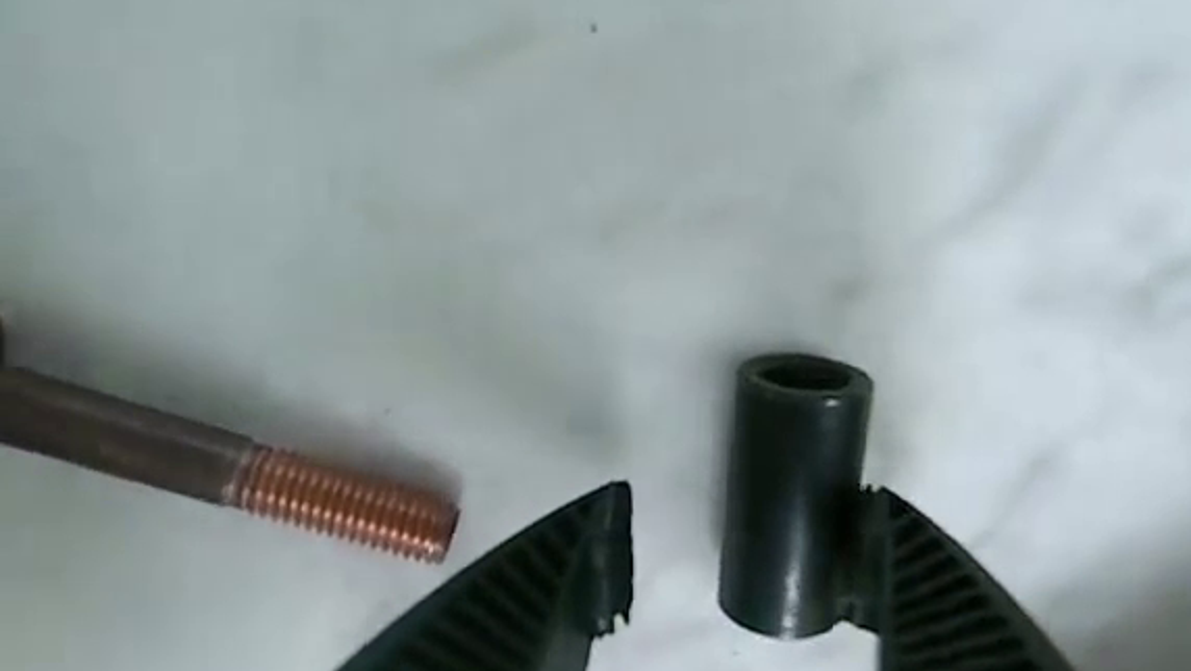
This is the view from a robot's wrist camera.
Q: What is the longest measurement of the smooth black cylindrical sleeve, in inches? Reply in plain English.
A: Tip to tip, the smooth black cylindrical sleeve measures about 1.4 inches.
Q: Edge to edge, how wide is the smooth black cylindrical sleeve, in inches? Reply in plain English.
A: Width-wise, the smooth black cylindrical sleeve comes in at 0.7 inches.
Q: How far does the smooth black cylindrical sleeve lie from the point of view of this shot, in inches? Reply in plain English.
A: In this image, the depth of the smooth black cylindrical sleeve is roughly 4.5 inches.
